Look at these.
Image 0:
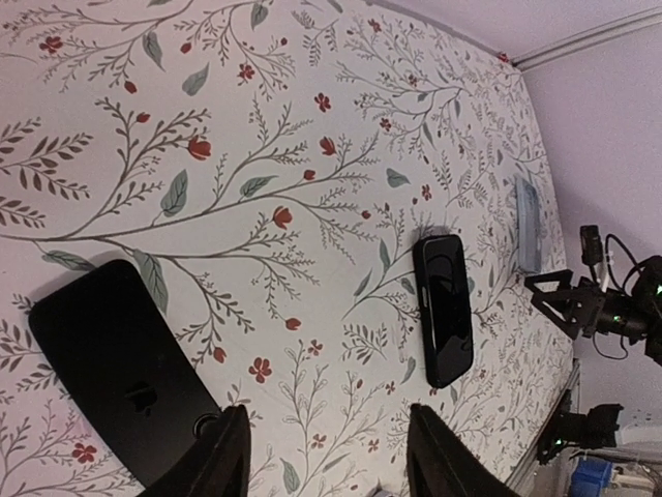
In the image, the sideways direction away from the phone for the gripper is left.
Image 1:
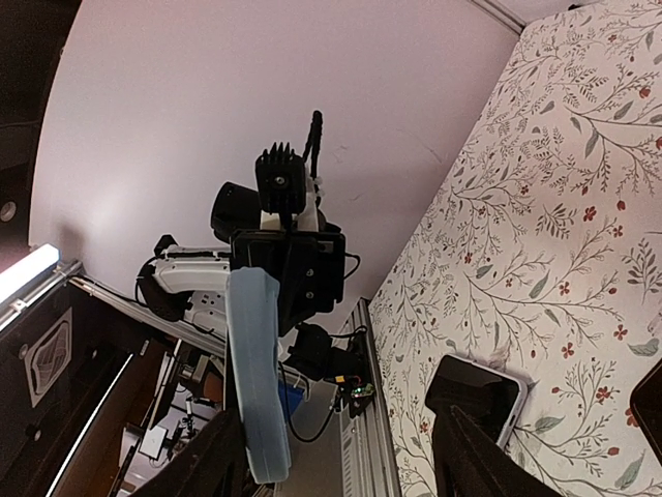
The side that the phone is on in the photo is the right.
